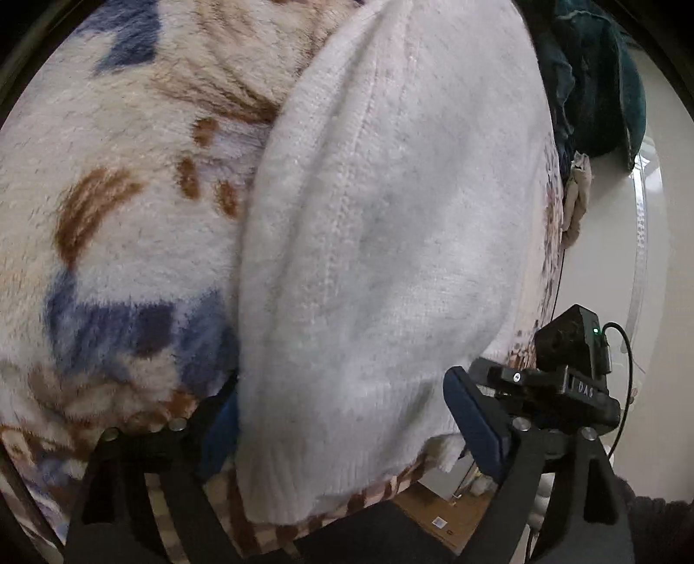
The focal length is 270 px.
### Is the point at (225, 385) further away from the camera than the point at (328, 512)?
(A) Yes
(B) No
B

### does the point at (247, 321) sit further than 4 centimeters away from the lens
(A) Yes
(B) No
A

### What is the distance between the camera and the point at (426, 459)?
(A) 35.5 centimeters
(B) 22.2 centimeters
B

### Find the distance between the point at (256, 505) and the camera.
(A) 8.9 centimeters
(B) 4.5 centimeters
A

